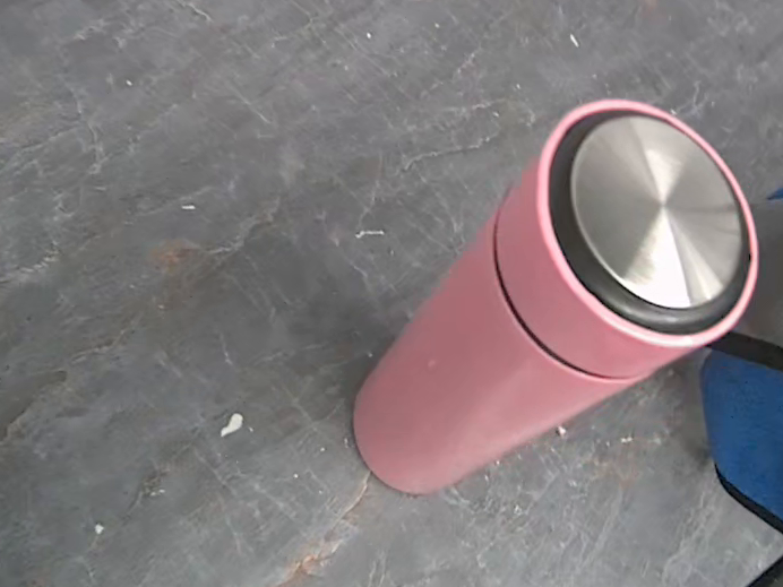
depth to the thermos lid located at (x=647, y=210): 19cm.
